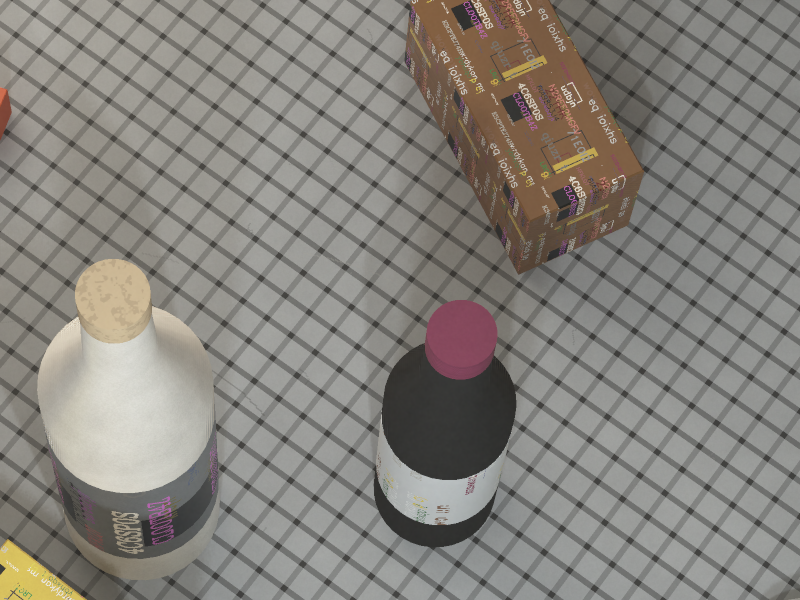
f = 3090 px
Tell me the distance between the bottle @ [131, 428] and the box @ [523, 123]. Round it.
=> 0.3 meters
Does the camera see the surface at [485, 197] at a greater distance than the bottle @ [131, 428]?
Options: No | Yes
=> Yes
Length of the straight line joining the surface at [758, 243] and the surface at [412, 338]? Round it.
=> 0.2 meters
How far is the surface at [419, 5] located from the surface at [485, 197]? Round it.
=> 0.1 meters
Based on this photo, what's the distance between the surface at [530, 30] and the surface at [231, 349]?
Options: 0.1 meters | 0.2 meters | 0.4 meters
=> 0.2 meters
